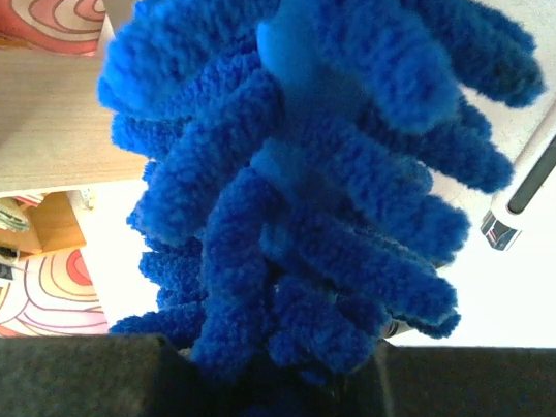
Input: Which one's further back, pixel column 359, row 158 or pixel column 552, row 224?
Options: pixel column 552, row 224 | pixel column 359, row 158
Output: pixel column 552, row 224
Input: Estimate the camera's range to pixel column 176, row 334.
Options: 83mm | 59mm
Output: 83mm
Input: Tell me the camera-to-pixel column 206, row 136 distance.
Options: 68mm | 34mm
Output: 68mm
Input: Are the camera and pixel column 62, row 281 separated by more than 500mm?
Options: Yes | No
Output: Yes
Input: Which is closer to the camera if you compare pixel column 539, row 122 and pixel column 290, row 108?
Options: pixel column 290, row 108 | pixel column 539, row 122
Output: pixel column 290, row 108
